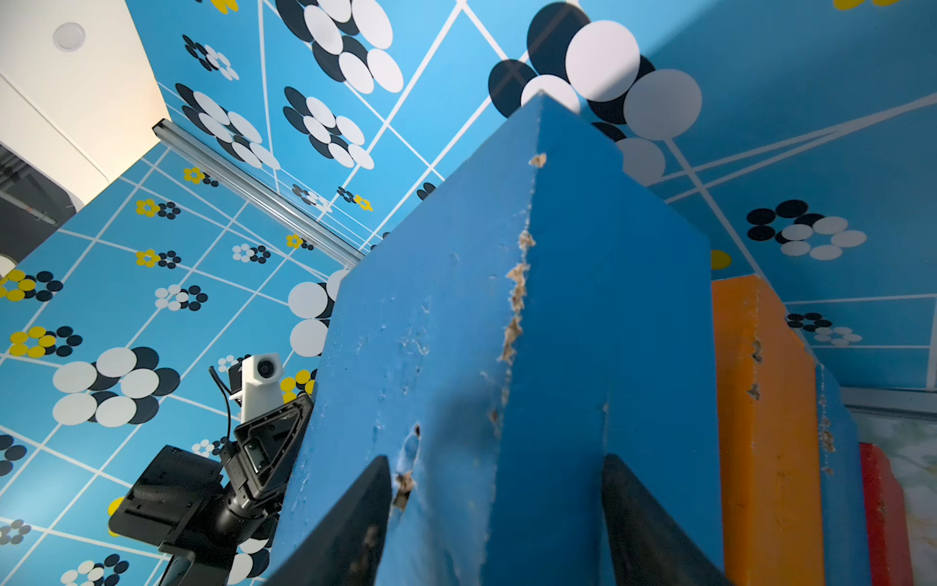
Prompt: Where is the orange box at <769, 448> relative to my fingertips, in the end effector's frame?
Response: Right: 0.140 m, down: 0.053 m and forward: 0.051 m.

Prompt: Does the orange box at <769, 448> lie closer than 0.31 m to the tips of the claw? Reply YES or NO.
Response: YES.

